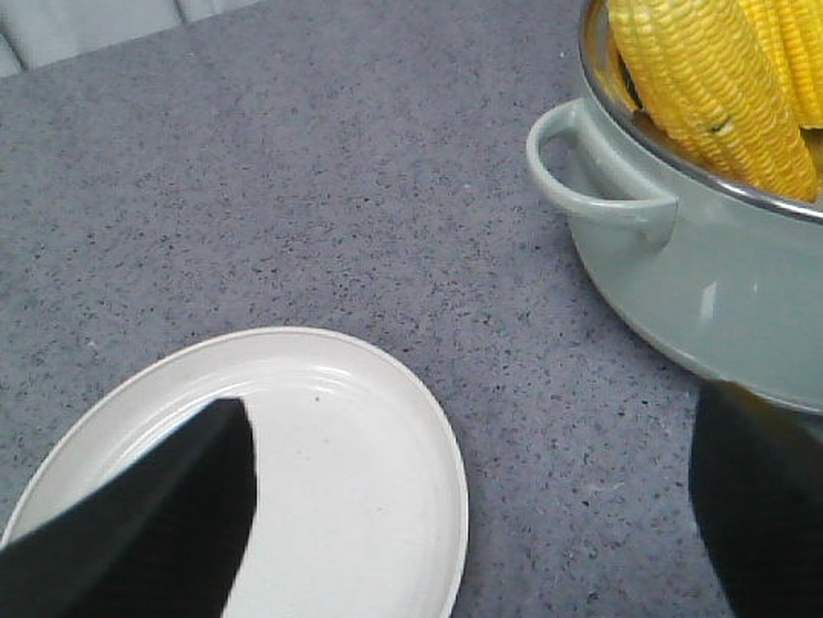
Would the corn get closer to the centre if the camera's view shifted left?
No
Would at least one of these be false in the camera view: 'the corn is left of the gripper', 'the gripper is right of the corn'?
Yes
